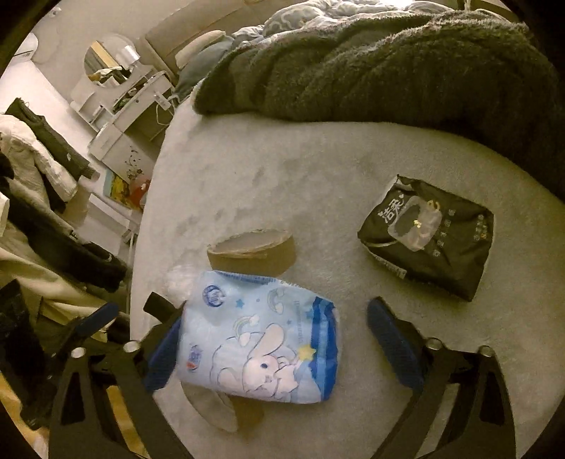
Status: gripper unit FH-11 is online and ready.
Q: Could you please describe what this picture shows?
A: A gripper is reaching over a bed with a light sheet, where a pale blue packet with a cartoon rabbit, a dark packet and brown rings of tape or cardboard are lying, with a cluttered bedroom behind.
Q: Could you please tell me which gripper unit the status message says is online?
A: The gripper unit that is online is FH-11.
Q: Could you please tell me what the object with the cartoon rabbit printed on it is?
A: A pale blue packet
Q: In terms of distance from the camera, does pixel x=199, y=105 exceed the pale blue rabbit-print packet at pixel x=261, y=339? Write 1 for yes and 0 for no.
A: 1
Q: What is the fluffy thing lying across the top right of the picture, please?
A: A dark grey blanket
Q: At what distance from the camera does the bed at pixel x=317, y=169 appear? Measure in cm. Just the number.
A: 16.8
